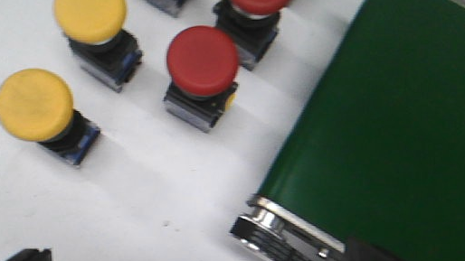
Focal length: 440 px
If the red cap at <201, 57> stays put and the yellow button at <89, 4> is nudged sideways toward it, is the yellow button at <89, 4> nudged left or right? right
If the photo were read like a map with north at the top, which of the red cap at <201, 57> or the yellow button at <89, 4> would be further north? the yellow button
